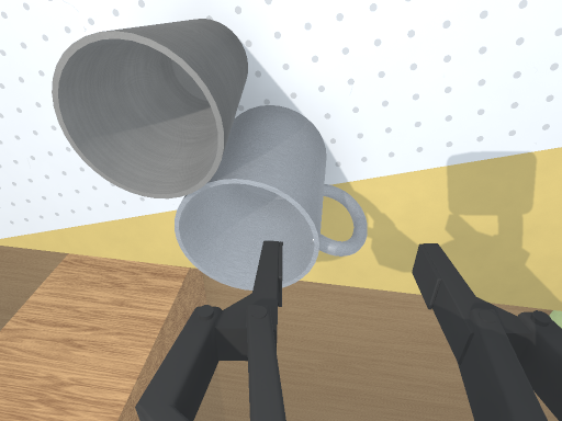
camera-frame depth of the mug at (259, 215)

Roughly 307 mm from the viewpoint.

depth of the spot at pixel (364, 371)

Roughly 1863 mm from the viewpoint.

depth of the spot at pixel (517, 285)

Roughly 356 mm from the viewpoint.

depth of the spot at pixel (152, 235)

Roughly 386 mm from the viewpoint.

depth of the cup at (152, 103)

Roughly 244 mm from the viewpoint.

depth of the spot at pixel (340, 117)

Roughly 277 mm from the viewpoint.

